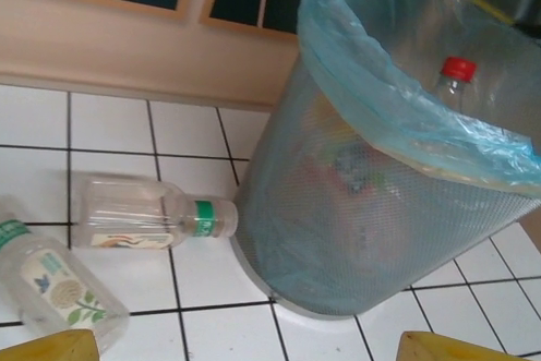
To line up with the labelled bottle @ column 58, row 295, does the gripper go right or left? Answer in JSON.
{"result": "left"}
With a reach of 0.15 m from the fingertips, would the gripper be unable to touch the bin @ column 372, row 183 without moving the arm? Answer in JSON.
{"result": true}
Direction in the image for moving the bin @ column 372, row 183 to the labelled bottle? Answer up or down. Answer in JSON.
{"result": "down"}
